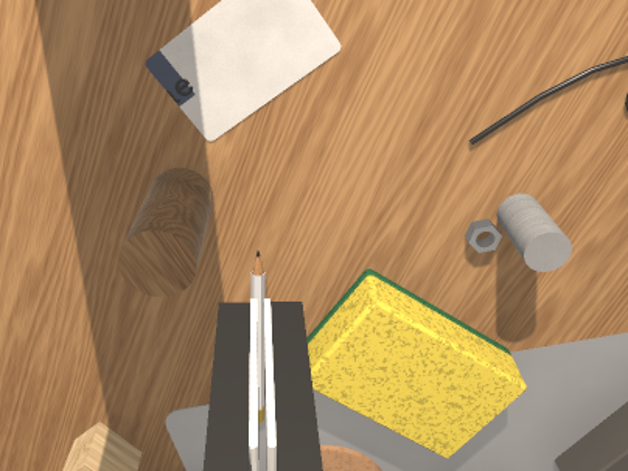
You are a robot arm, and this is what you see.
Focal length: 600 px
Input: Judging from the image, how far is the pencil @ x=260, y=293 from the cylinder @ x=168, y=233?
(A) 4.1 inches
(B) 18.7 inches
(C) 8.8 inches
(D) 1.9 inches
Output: (A) 4.1 inches
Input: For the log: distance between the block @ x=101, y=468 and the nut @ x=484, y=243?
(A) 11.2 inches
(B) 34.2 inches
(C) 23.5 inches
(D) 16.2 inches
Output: (A) 11.2 inches
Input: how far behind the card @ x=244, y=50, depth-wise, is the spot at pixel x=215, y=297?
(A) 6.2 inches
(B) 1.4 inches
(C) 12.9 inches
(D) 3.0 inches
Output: (D) 3.0 inches
